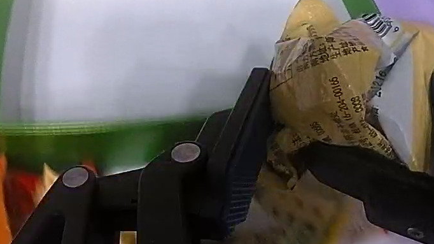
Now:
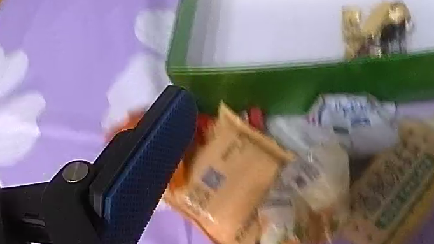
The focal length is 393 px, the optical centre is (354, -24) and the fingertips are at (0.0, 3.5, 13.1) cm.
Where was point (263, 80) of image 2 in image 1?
[89, 137]
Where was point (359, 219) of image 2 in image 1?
out of view
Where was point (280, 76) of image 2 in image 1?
[109, 135]
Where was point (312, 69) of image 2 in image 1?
[147, 127]
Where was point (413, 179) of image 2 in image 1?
out of view
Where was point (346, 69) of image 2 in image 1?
[191, 124]
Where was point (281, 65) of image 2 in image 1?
[109, 122]
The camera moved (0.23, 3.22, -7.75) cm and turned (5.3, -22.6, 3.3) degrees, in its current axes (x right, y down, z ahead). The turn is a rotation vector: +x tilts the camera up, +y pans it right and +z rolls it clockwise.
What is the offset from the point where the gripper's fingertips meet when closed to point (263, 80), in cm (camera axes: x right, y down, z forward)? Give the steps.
Same point in image 1: (89, 137)
Lens distortion: too large to triangulate
Depth by eye ≈ 26.3 cm
Right of the camera ≈ -6.4 cm
Down from the camera ≈ 7.3 cm
Offset = (right, down, depth) - fingertips = (-6.4, 7.3, 26.3) - (0.0, 3.5, 13.1) = (-6.4, 3.8, 13.2) cm
If I closed now, would that point be between the fingertips? no
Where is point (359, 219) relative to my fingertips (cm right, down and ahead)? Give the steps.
Same point in image 1: out of view, so can't triangulate
Depth by eye ≈ 21.8 cm
Right of the camera ≈ 0.3 cm
Down from the camera ≈ 15.6 cm
Offset = (right, down, depth) - fingertips = (0.3, 15.6, 21.8) - (0.0, 3.5, 13.1) = (0.3, 12.1, 8.7) cm
If I closed now, would that point be between the fingertips? no
